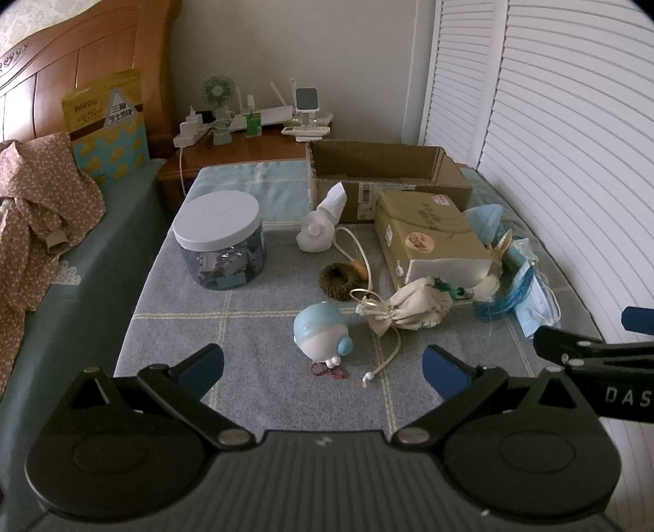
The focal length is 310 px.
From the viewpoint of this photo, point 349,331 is 0.29 m away.
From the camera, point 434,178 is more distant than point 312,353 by 0.25 m.
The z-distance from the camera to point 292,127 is 0.88 m.
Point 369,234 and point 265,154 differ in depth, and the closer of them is point 369,234.
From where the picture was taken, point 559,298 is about 0.31 m away.
